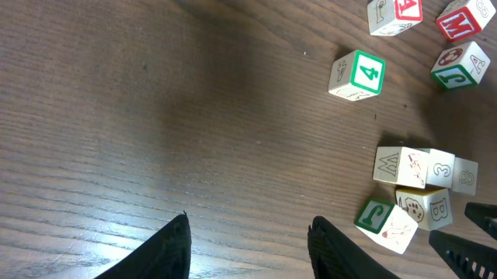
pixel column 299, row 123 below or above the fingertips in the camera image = Above.
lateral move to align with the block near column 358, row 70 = 8 centimeters to the right.
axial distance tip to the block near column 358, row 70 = 13 centimeters.
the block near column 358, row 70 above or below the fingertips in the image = Above.
